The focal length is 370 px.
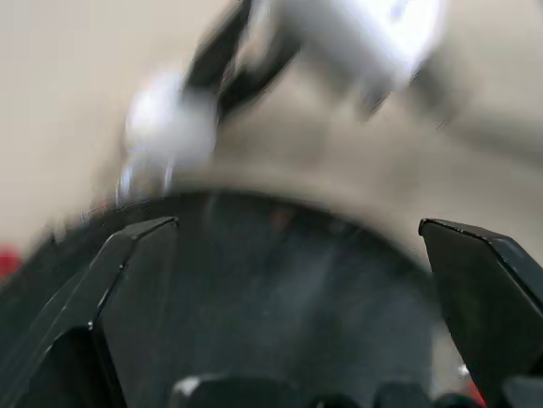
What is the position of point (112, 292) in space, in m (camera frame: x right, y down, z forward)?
(-0.027, 0.015, 0.064)

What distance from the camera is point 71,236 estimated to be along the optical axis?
0.598 feet

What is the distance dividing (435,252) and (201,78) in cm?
12.1

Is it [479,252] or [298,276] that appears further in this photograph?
[298,276]

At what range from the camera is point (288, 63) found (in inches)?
6.21

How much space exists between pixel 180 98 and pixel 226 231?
0.07 meters

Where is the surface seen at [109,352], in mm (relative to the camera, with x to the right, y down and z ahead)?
(-27, 25, 62)

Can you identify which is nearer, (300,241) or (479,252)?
(479,252)

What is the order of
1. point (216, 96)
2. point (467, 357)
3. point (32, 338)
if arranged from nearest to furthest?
point (32, 338)
point (467, 357)
point (216, 96)

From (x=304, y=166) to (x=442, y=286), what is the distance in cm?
13.1

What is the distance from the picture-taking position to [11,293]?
0.544 ft

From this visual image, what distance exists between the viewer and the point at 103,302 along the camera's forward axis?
0.06 meters

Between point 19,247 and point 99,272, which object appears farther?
point 19,247

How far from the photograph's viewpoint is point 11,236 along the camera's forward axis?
0.18 meters

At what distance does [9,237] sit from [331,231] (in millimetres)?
159

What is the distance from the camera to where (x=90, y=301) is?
6.2cm

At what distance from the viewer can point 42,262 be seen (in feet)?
0.57

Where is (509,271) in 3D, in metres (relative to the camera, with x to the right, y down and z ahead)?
(0.044, 0.013, 0.069)

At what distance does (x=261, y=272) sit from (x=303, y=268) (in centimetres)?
2.2

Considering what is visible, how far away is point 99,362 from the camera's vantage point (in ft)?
0.20

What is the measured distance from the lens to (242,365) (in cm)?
15.6

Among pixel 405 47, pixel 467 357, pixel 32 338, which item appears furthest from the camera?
pixel 405 47
